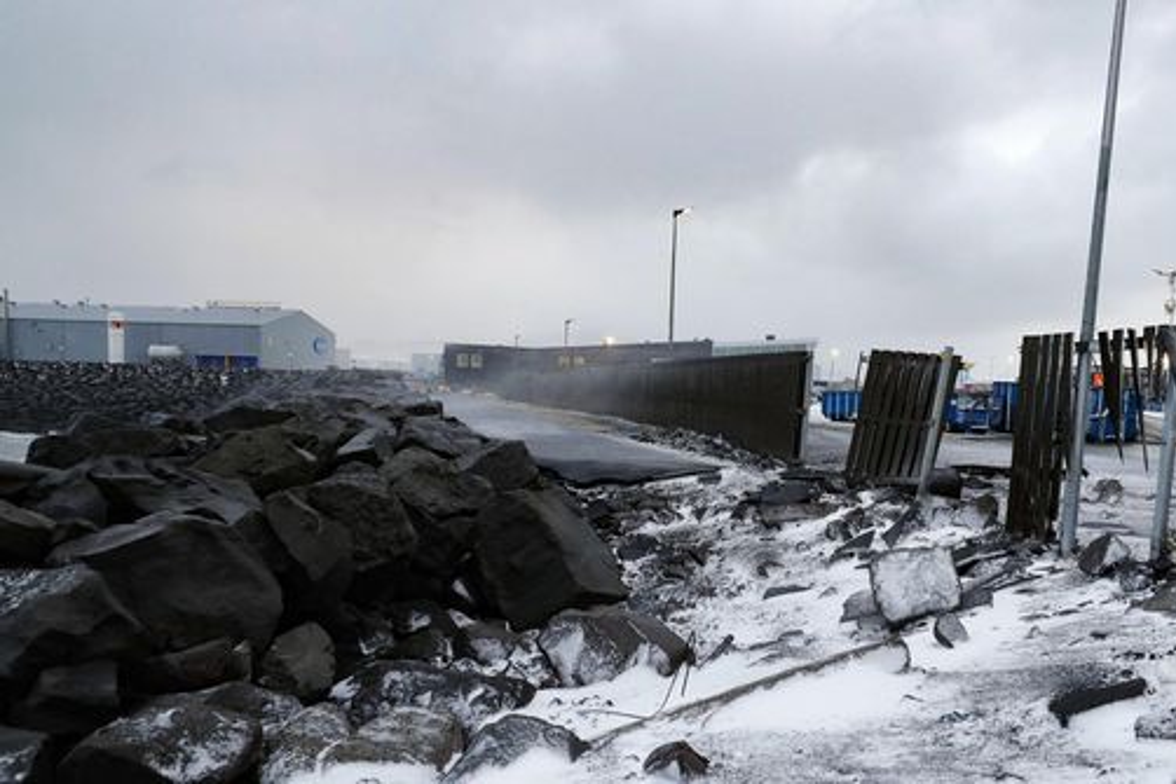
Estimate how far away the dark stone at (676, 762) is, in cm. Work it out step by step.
Edge pixels: (646, 755), (710, 765)
Actual size ≈ 28.1 cm
Size in pixels = √((710 − 646)² + (765 − 755)²) = 65 px
Focal length ≈ 860 px
Depth = focal length × actual size ÷ size in pixels = 860 × 28.1 ÷ 65 = 371.8 cm
